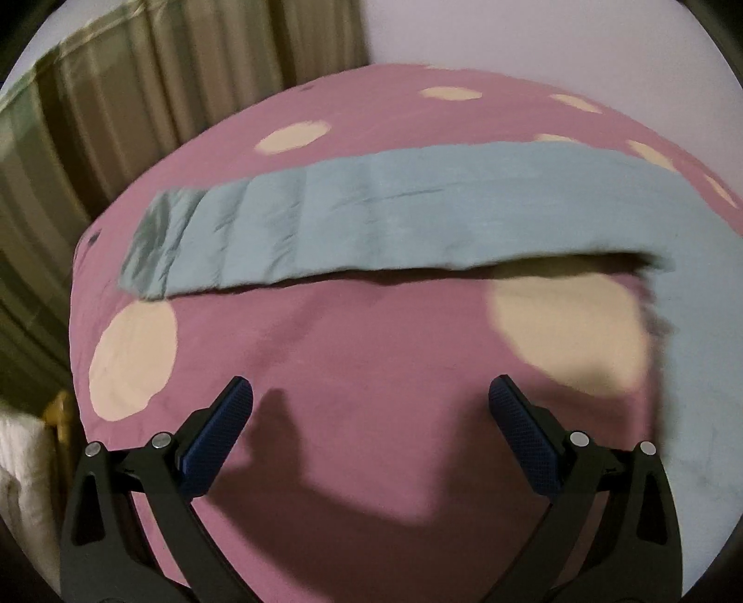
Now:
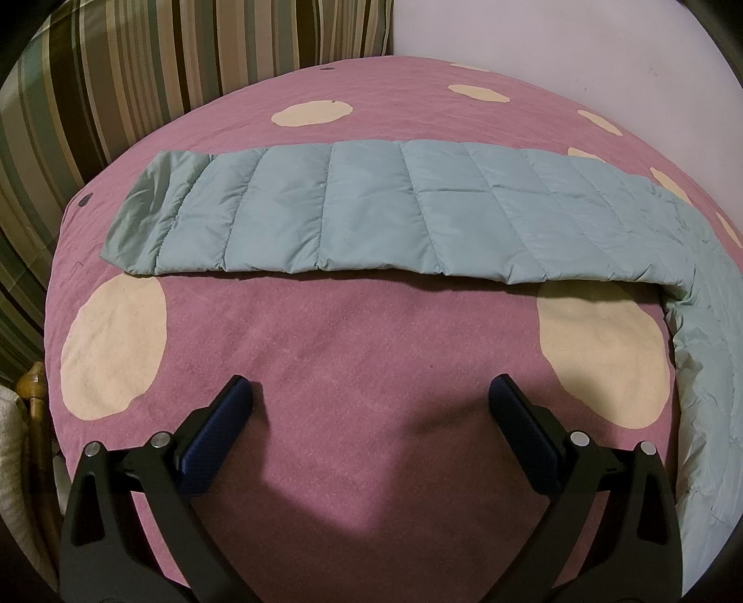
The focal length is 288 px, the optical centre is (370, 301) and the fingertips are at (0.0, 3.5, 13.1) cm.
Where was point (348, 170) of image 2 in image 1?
[319, 189]
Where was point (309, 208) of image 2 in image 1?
[286, 227]
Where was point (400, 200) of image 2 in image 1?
[361, 209]
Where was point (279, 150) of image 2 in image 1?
[262, 179]
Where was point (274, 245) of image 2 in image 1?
[257, 262]
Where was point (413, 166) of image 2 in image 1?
[375, 176]
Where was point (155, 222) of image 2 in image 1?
[161, 254]
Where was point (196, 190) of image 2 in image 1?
[192, 224]
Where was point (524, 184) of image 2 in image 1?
[479, 177]
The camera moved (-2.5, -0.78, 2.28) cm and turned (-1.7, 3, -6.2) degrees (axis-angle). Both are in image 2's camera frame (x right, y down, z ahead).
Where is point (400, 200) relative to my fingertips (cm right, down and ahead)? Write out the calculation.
Match in image 1: (361, 209)
Lens distortion: small
Without the rotation = (361, 209) rotated by (1.7, -3, 6.2) degrees = (356, 198)
Shift in x = 356 - 400 = -44 px
Pixels from centre = 356 - 370 = -14 px
Depth = (focal length · move right - pixels from centre · move ahead) / shift = (288 · (-2.5) - (-14) · 2.28) / (-44) = (-720 - (-31.92)) / (-44) = -688.08 / (-44) = 15.6 cm
Right of the camera ≈ 1.7 cm
Down from the camera ≈ -5.7 cm
Offset = (right, down, depth) - fingertips = (1.7, -5.7, 15.6) - (0.0, 3.5, 13.1) = (1.7, -9.2, 2.5) cm
Would the fingertips close on that exact spot? no
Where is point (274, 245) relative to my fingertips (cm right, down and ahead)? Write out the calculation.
Match in image 1: (257, 262)
Lens distortion: too large to triangulate
Estimated depth ≈ 13.7 cm
Right of the camera ≈ -4.9 cm
Down from the camera ≈ -2.8 cm
Offset = (right, down, depth) - fingertips = (-4.9, -2.8, 13.7) - (0.0, 3.5, 13.1) = (-4.9, -6.3, 0.6) cm
Would the fingertips close on that exact spot? no
